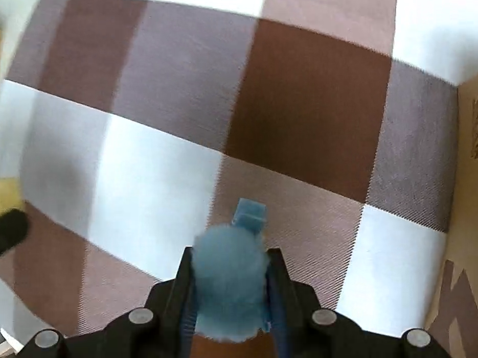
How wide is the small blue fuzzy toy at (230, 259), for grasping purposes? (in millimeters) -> 26 millimeters
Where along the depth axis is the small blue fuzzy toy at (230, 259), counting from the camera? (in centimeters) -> 10.9 centimeters
